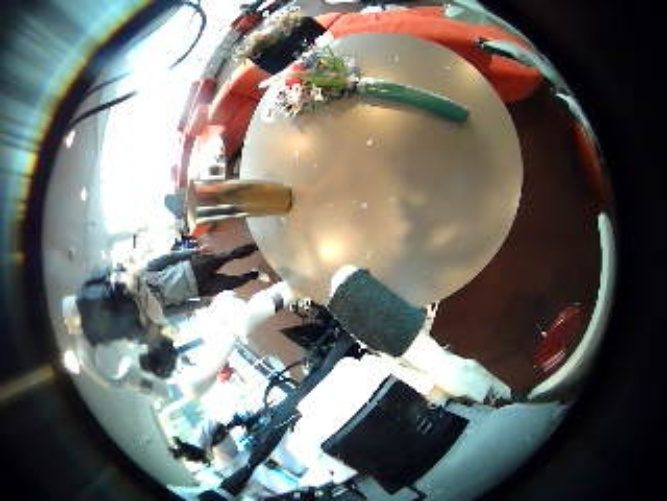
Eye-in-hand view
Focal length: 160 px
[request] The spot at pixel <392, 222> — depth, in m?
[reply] 0.327 m
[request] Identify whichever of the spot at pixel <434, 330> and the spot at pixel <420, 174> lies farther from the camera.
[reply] the spot at pixel <434, 330>
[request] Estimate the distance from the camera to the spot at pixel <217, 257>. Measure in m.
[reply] 1.328 m
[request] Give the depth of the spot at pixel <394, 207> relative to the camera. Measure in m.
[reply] 0.318 m
